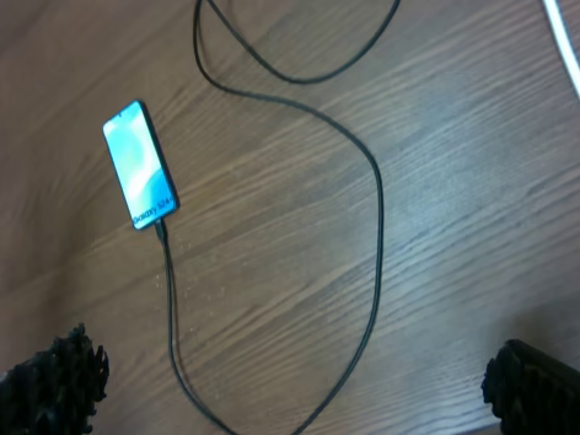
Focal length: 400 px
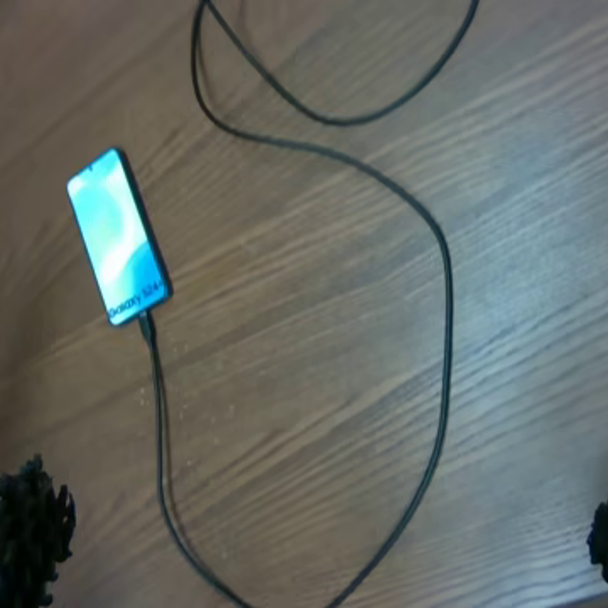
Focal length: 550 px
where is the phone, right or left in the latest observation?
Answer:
left
